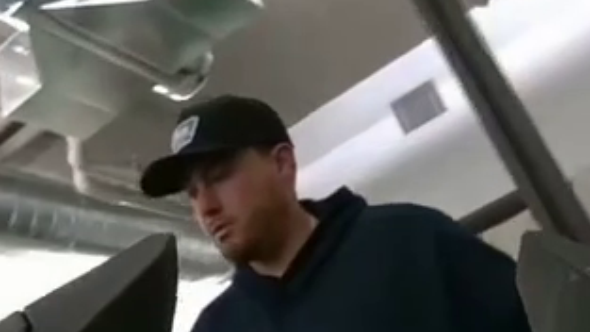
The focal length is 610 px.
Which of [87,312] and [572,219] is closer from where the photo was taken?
[87,312]

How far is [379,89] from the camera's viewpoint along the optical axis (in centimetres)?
329.8

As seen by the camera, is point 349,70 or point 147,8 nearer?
point 147,8

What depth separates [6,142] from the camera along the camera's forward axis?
3.334 m

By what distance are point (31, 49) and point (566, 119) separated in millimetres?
1901

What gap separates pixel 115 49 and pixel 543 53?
1.587 meters

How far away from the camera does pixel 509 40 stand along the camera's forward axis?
2.410 metres

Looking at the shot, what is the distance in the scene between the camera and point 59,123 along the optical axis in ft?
8.089

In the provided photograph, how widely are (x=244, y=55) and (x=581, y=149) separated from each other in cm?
155.9

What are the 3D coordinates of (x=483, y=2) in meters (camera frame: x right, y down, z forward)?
(0.791, -0.685, 2.537)

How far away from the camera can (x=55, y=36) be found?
2.027m

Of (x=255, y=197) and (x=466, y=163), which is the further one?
(x=466, y=163)

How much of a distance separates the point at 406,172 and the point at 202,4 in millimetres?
1529

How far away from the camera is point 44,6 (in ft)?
6.212

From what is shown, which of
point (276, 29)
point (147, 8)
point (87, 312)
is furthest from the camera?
point (276, 29)

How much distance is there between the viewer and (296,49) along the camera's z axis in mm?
2957

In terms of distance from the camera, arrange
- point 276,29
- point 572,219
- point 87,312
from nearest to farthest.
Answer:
1. point 87,312
2. point 572,219
3. point 276,29

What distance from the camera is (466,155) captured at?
2.907m

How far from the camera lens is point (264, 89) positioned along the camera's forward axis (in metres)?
3.206

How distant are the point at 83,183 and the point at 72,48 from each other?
98.6 cm

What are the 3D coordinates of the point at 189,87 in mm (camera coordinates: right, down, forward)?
(-400, -298, 2326)

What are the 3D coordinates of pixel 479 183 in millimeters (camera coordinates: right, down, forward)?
(861, 82, 2834)

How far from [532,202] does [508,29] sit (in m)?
2.364
